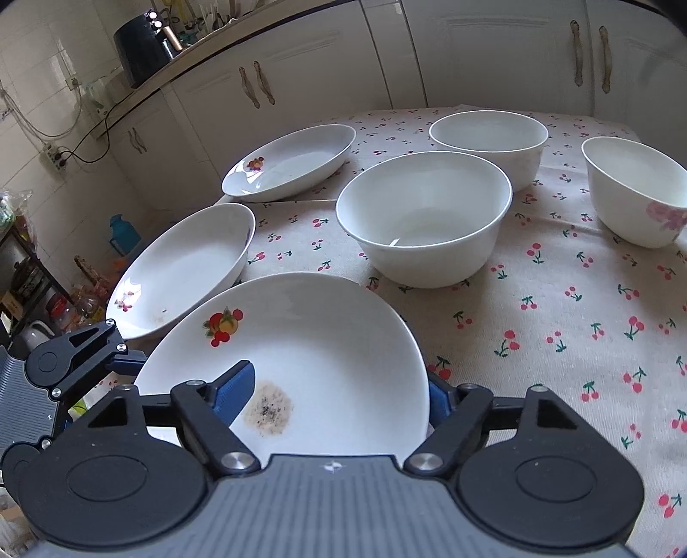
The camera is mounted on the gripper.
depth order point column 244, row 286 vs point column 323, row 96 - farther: Point column 323, row 96
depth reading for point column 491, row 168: 18 centimetres
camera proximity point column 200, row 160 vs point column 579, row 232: Point column 579, row 232
